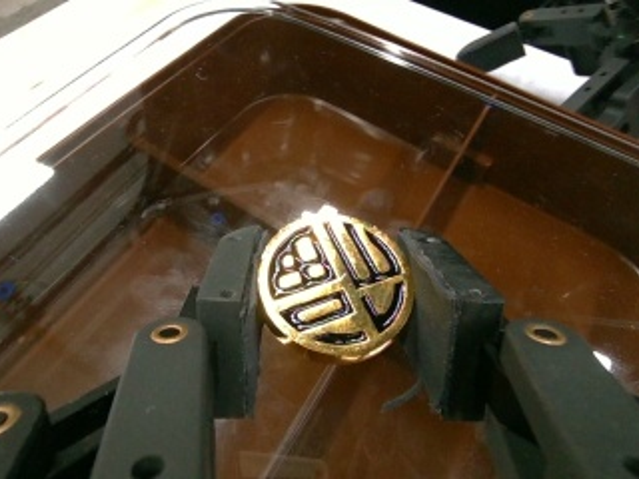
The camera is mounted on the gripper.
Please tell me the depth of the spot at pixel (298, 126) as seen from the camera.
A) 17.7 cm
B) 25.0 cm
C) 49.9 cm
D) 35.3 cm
B) 25.0 cm
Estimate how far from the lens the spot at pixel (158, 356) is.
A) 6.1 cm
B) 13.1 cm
A) 6.1 cm
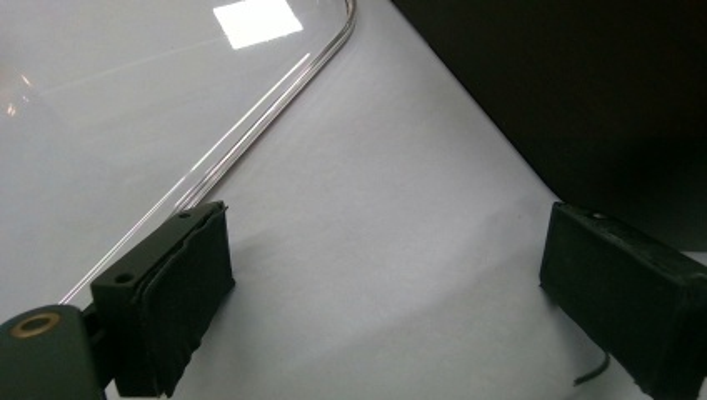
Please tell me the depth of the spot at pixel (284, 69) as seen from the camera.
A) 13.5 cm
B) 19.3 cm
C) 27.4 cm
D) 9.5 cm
A) 13.5 cm
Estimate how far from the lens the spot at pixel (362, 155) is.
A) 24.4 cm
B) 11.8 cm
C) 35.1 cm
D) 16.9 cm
B) 11.8 cm
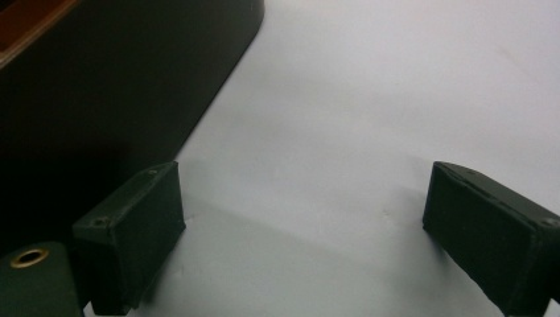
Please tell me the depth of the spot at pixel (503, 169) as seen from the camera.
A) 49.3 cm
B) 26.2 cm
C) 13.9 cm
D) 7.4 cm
C) 13.9 cm
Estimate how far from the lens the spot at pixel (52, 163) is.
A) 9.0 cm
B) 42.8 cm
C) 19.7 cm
A) 9.0 cm
